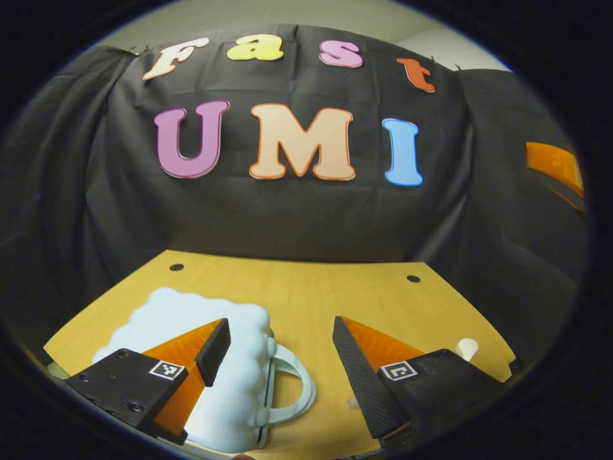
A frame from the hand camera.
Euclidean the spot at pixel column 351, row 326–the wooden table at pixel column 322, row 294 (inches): 17
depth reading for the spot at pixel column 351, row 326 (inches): 5
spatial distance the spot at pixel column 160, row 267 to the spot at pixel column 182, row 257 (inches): 4
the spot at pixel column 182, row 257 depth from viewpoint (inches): 26
